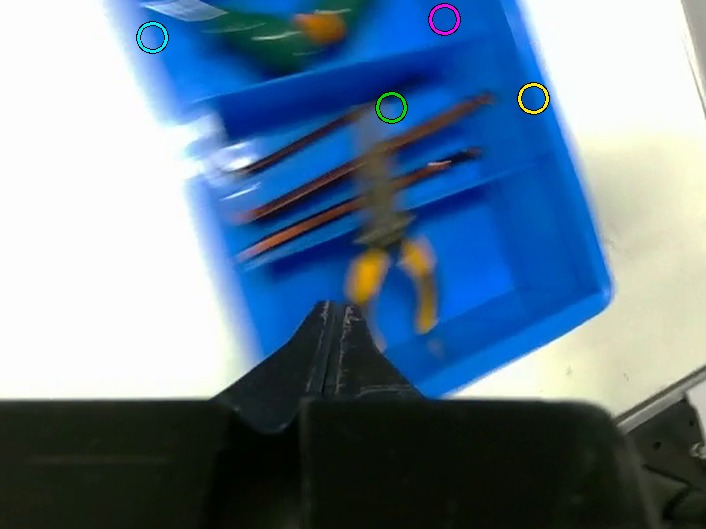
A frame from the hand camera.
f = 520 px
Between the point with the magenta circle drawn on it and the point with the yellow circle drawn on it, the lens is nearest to the point with the yellow circle drawn on it.
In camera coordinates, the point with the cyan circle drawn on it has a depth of 214 millimeters.
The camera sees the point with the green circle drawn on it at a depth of 336 millimeters.
